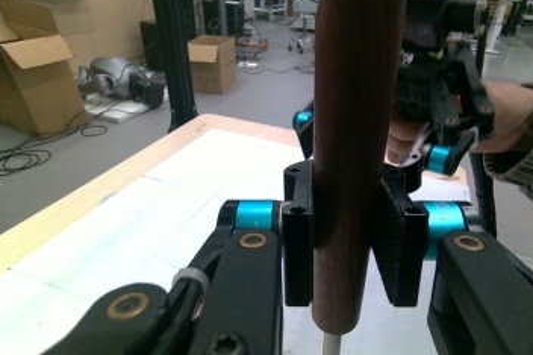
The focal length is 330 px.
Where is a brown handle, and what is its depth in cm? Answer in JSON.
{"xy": [361, 15], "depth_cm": 6.9}
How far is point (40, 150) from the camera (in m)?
1.751
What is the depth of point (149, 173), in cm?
52.7
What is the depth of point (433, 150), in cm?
21.3
